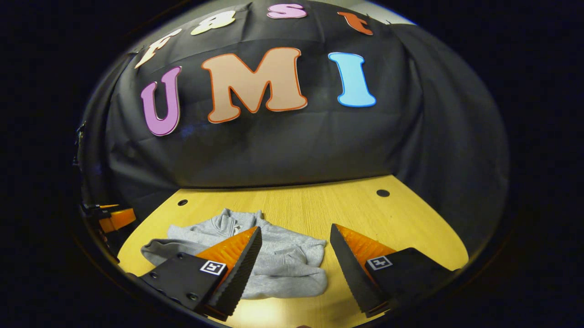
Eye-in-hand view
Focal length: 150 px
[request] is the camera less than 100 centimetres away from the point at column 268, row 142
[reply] yes
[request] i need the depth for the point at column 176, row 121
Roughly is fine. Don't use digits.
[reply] forty centimetres
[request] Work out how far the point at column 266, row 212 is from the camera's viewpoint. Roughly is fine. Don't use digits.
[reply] forty-eight centimetres
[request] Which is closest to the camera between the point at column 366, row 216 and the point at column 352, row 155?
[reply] the point at column 366, row 216
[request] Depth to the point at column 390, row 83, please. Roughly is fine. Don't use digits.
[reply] forty-one centimetres
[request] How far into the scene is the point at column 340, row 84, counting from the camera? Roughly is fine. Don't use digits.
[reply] forty-two centimetres
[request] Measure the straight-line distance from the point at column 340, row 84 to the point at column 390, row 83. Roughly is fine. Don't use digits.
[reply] twenty-five centimetres
